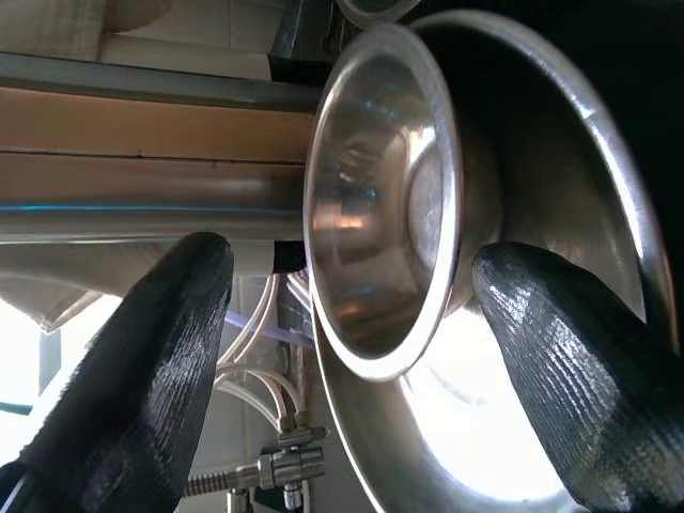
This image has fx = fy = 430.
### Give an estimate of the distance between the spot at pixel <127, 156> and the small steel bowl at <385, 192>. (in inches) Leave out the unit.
6.6

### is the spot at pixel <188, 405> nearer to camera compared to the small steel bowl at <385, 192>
Yep.

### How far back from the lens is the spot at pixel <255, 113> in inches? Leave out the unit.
10.6

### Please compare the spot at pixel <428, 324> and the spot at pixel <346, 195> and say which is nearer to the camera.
spot at pixel <428, 324>

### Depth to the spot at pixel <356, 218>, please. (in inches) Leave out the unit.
6.8

